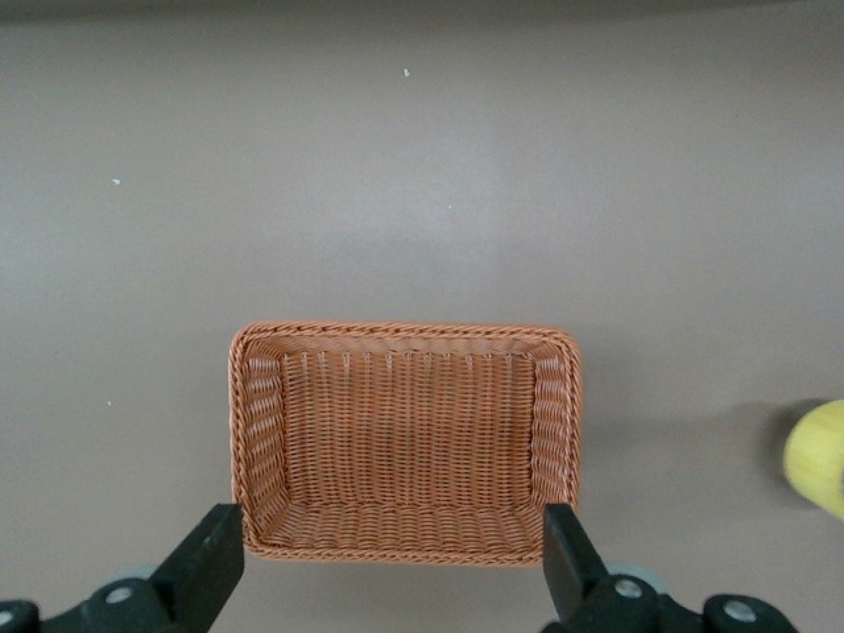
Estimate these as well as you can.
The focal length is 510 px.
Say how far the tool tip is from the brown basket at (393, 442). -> ~40.1cm
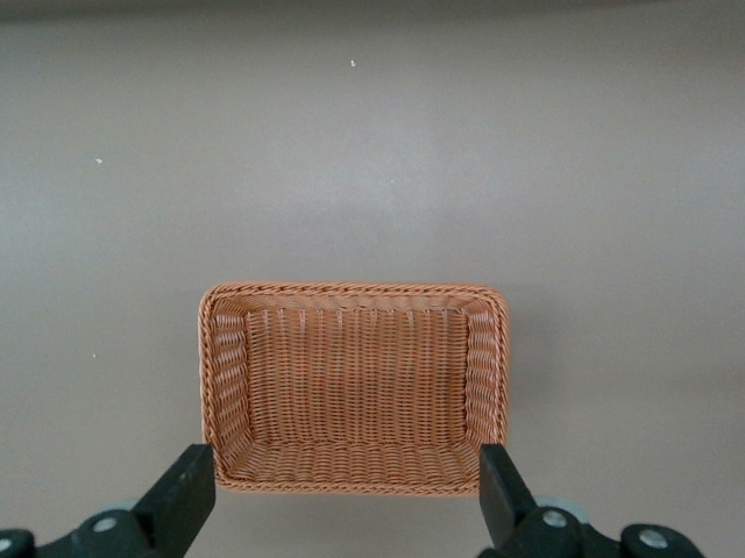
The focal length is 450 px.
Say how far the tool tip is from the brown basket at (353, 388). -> ~40.1cm
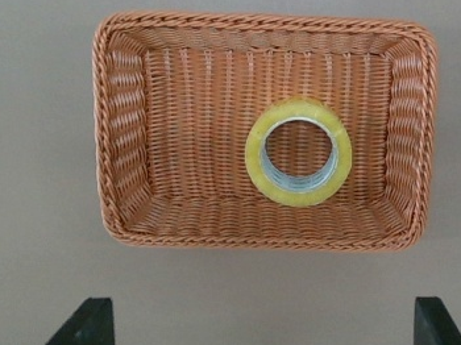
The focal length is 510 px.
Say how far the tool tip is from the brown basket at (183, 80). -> ~42.7cm
